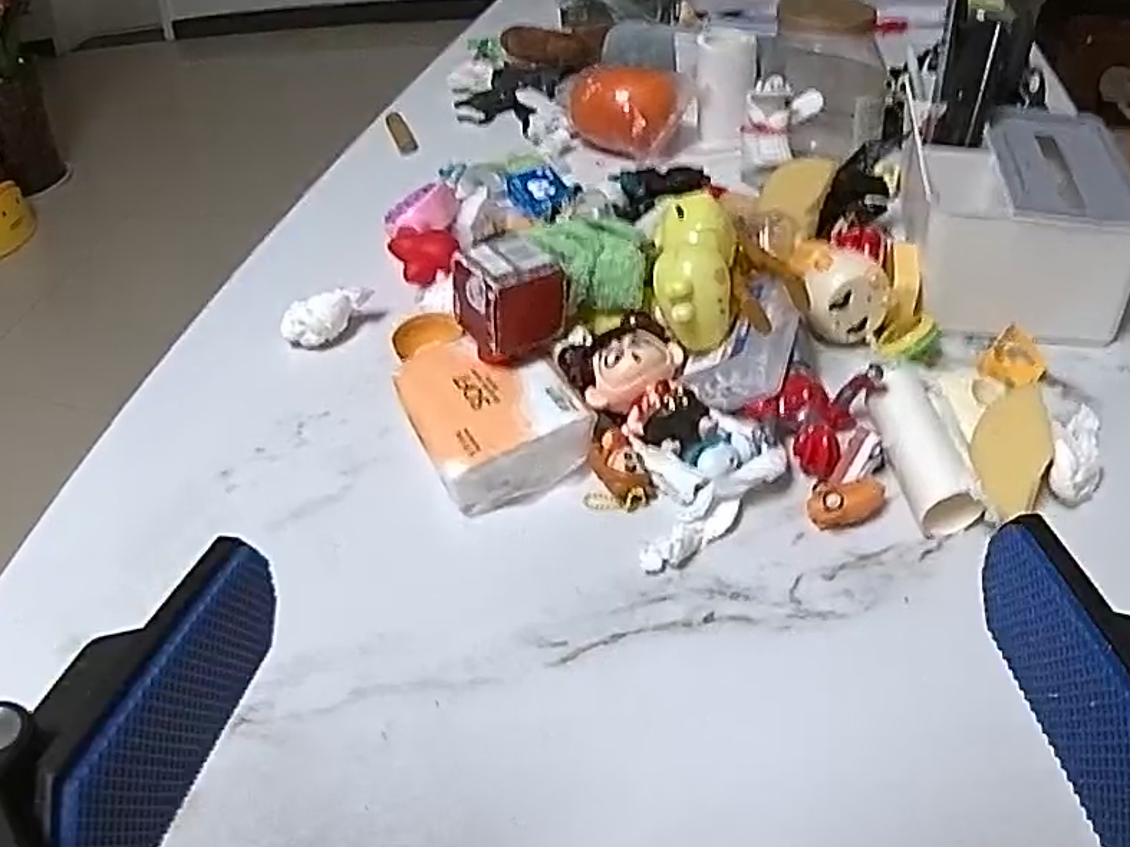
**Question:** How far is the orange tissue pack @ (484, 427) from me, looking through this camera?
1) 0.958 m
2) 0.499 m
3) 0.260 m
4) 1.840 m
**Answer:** 2)

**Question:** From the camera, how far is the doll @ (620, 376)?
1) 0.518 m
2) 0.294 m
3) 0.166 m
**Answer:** 1)

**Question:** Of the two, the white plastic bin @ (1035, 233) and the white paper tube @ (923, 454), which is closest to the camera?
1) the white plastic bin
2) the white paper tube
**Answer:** 2)

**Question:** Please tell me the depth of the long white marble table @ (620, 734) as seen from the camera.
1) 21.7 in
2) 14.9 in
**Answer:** 2)

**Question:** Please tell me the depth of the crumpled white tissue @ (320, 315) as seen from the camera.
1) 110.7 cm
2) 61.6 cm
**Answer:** 2)

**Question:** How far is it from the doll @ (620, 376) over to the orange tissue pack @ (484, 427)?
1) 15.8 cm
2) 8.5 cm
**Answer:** 2)

